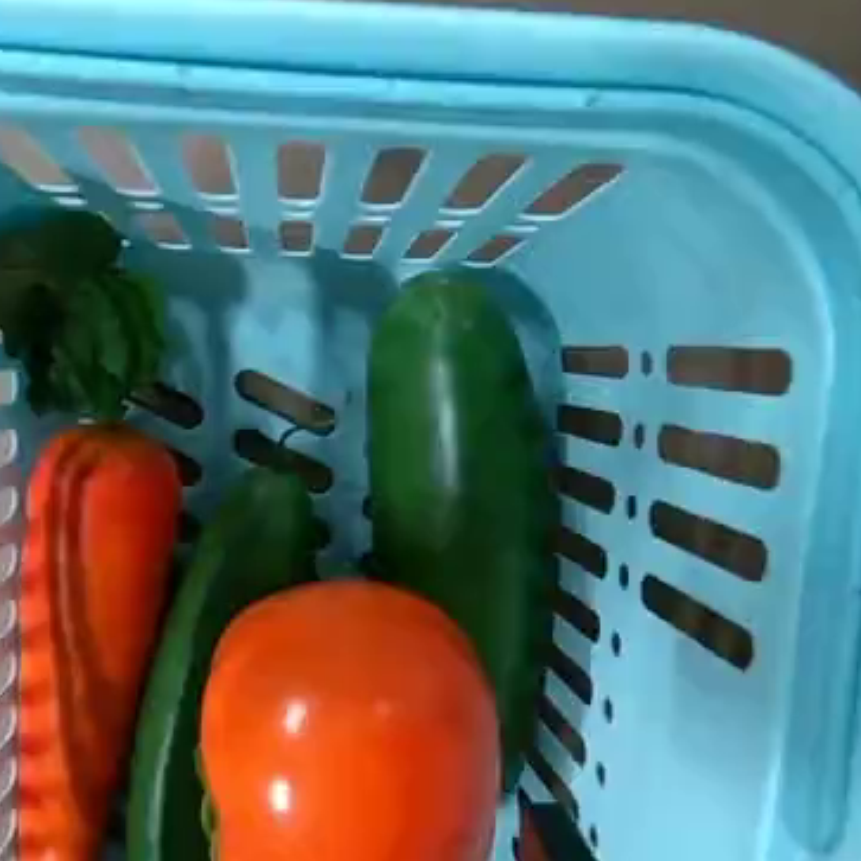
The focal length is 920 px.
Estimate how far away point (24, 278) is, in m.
0.227
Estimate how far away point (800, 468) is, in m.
0.153
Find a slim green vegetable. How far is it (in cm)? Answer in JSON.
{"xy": [183, 828], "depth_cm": 25.7}
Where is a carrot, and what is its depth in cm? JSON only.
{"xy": [88, 655], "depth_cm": 25.2}
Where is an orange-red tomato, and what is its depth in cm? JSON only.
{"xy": [354, 774], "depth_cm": 19.0}
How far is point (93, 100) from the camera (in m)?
0.136
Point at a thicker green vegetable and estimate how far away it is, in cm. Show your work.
Pixel: (454, 451)
Edge pixels: (371, 527), (553, 527)
Span in pixels = 553 − 371 = 182 px
Physical span ≈ 5.1 cm
Depth = focal length × physical span ÷ span in pixels = 920 × 5.1 ÷ 182 = 25.8 cm
